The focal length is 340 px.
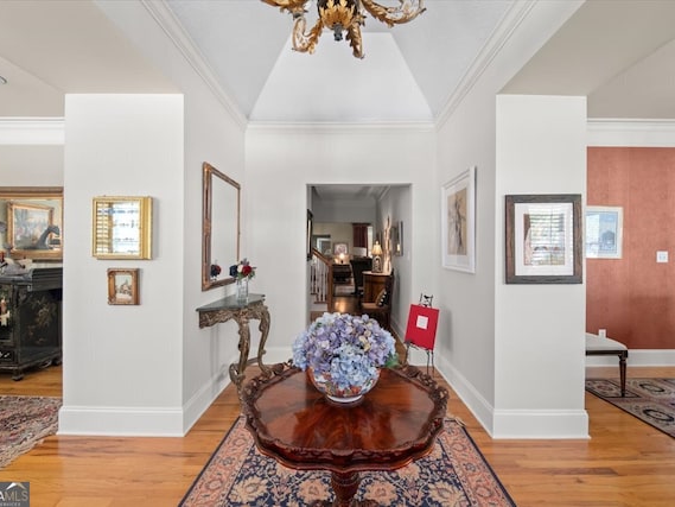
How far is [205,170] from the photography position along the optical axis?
2.90 metres

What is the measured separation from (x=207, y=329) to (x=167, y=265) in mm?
790

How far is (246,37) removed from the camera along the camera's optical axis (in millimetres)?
2881

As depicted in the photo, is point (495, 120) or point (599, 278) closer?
point (495, 120)

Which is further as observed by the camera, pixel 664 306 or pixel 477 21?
pixel 664 306

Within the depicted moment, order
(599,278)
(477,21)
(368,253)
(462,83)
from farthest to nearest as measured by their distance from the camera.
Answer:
(368,253), (599,278), (462,83), (477,21)

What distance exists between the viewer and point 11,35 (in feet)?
5.85

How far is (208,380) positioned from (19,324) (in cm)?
226

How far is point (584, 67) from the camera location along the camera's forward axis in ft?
7.01

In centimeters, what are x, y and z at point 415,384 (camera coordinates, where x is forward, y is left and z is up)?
(171, -39, -66)

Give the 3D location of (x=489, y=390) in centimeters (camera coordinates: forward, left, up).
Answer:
(267, -119, -107)

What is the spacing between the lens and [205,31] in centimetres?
256

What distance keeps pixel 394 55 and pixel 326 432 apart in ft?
12.2

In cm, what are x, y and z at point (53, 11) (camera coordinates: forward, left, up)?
(163, 139, 119)

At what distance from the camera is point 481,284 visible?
111 inches

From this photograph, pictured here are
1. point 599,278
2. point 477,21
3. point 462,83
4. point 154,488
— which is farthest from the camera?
point 599,278

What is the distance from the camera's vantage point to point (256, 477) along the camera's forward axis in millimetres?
2059

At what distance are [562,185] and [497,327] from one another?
1.17 metres

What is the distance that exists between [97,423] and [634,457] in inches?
151

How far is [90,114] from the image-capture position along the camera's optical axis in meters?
2.52

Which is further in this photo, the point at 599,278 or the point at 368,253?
the point at 368,253

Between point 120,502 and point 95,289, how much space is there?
1.44 meters

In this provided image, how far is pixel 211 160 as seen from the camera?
3093mm
